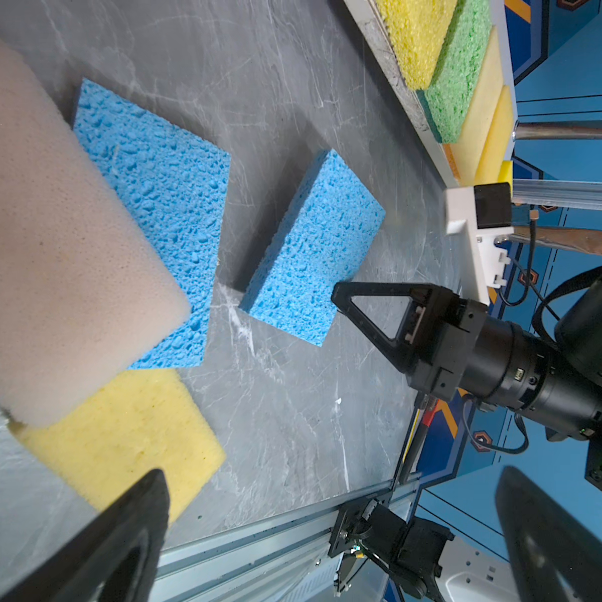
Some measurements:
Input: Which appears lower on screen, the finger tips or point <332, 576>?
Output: point <332, 576>
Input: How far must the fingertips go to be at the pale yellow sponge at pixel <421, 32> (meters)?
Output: 0.257 m
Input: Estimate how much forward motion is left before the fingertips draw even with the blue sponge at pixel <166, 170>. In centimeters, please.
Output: 12.3 cm
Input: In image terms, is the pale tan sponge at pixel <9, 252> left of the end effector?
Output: yes
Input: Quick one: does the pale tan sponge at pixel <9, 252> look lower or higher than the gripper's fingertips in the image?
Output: higher
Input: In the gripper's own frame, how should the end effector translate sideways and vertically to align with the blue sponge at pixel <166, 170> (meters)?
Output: 0.084 m to the left and 0.063 m up
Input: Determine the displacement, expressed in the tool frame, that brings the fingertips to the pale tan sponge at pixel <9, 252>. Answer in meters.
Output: 0.109 m to the left, 0.049 m up and 0.049 m forward
